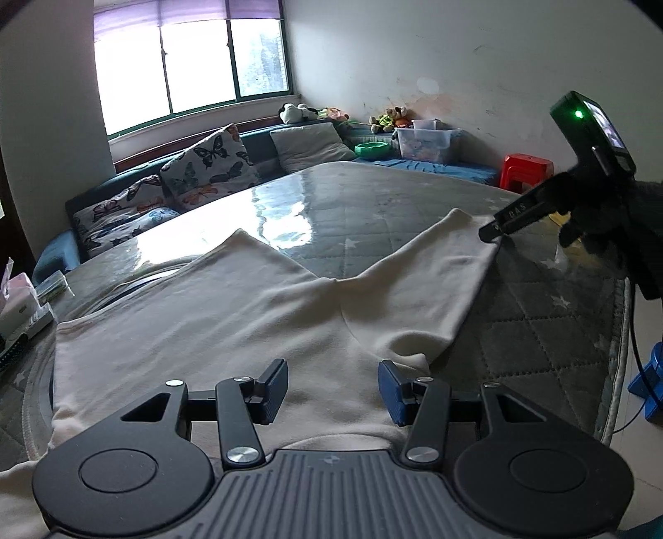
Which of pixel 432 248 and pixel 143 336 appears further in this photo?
pixel 432 248

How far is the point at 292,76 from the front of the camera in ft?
8.95

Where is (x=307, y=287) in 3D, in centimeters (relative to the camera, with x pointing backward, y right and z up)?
(-25.8, -2.2, 0.3)

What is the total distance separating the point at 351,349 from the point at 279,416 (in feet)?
0.22

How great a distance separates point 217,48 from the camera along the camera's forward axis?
6.967ft

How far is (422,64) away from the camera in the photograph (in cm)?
174.9

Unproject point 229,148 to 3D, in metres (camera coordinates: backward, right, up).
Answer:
(-1.815, -0.700, 0.956)

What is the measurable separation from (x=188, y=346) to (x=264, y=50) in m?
3.44

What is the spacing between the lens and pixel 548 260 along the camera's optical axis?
28.0cm

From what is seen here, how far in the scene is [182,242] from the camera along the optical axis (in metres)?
0.43

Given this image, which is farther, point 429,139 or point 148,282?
point 429,139

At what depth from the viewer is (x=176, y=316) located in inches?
10.60

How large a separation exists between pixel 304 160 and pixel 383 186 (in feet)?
5.90

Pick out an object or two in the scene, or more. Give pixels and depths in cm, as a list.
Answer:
- grey quilted table cover (518,332): 20.5 cm

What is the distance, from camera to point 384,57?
1.93 meters

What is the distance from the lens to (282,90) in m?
2.77

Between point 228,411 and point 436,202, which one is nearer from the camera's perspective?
point 228,411

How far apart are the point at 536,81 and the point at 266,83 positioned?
2.57 metres
